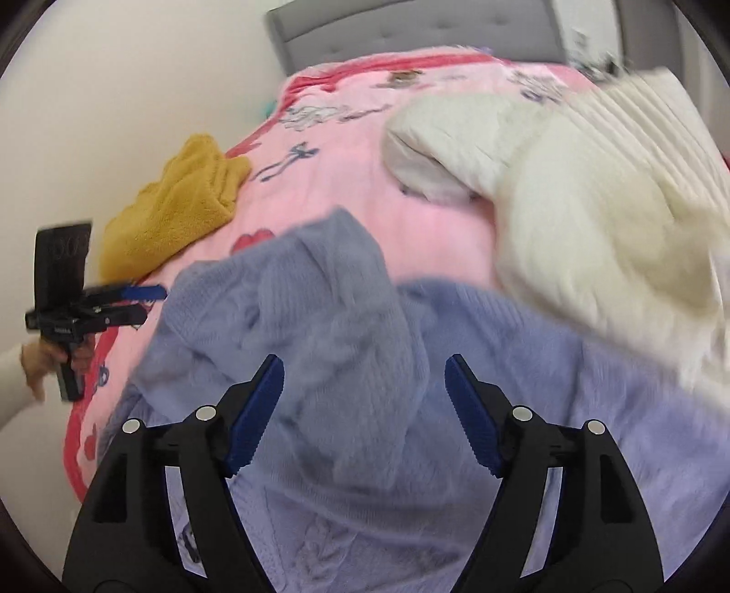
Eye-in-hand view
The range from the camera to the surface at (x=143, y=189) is 19.7 inches.
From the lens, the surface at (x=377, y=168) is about 16.8 inches away.
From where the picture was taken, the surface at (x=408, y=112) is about 13.3 inches away.
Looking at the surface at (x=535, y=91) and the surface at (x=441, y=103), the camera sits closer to the surface at (x=441, y=103).
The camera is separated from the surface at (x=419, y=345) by 7.8 inches.
